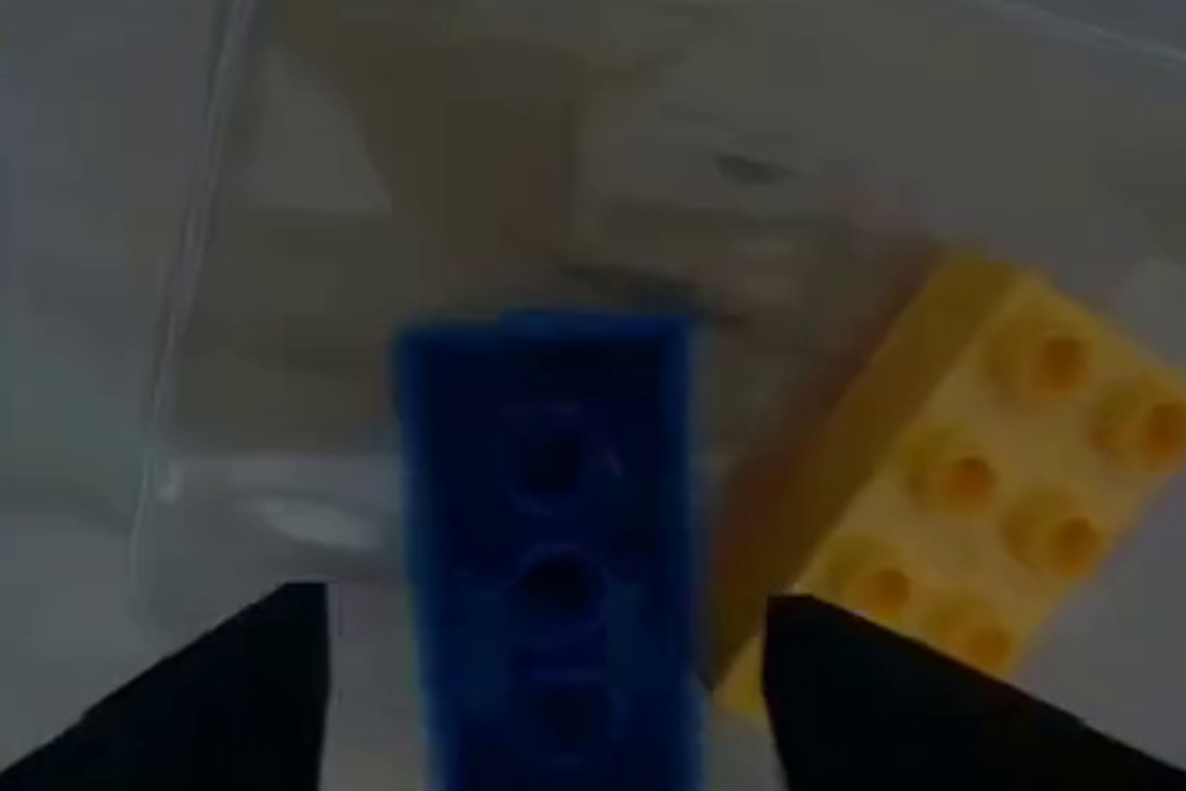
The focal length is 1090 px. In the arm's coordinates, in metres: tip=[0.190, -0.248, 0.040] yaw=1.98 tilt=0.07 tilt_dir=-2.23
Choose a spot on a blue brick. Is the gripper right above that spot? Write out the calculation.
Blue brick: pixel (547, 397)
Spot straight below the gripper: (552, 545)
Offset right in the image ≈ -0.001 m
Offset up in the image ≈ 0.018 m
Image right, in the arm's axes = (cos(yaw), sin(yaw)) = (cos(1.98), sin(1.98)) = (-0.398, 0.917)
Image up, in the arm's axes = (-sin(yaw), cos(yaw)) = (-0.917, -0.398)
Move = offset right × image right + offset up × image up = -0.001 × (-0.398, 0.917) + 0.018 × (-0.917, -0.398) = (-0.016, -0.008) m
Goal = tip + move = (0.190, -0.248) + (-0.016, -0.008) = (0.174, -0.256) m
Distance to move = √((-0.016)² + (-0.008)²) = 0.018 m
Lined up (within 0.02 m)? 0.018 < 0.02, so yes
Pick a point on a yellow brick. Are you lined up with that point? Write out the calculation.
Yellow brick: pixel (933, 514)
Spot straight below the gripper: (552, 545)
Offset right in the image ≈ 0.046 m
Offset up in the image ≈ 0.003 m
Image right, in the arm's axes = (cos(yaw), sin(yaw)) = (cos(1.98), sin(1.98)) = (-0.398, 0.917)
Image up, in the arm's axes = (-sin(yaw), cos(yaw)) = (-0.917, -0.398)
Move = offset right × image right + offset up × image up = 0.046 × (-0.398, 0.917) + 0.003 × (-0.917, -0.398) = (-0.021, 0.041) m
Goal = tip + move = (0.190, -0.248) + (-0.021, 0.041) = (0.169, -0.207) m
Distance to move = √((-0.021)² + 0.041²) = 0.046 m
Lined up (within 0.02 m)? 0.046 ≥ 0.02, so no
